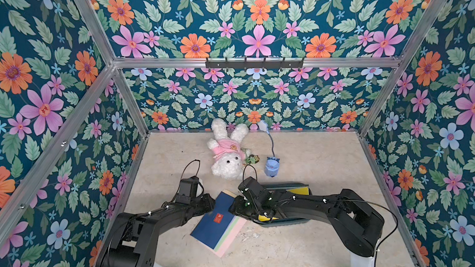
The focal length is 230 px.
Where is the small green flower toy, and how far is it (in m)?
(253, 159), 1.085 m
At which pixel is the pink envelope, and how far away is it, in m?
(240, 222), 0.910 m
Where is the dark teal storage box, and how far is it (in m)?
(283, 188), 0.923 m
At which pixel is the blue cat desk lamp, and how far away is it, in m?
(272, 165), 0.986 m
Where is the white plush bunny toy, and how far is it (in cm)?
(228, 155), 99.0 cm
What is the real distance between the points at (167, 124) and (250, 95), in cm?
47.9
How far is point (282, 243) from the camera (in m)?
0.86
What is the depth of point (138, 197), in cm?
99.2
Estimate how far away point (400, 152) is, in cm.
98.6
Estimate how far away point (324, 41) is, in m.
0.90
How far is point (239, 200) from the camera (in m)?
0.81
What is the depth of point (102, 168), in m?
0.93
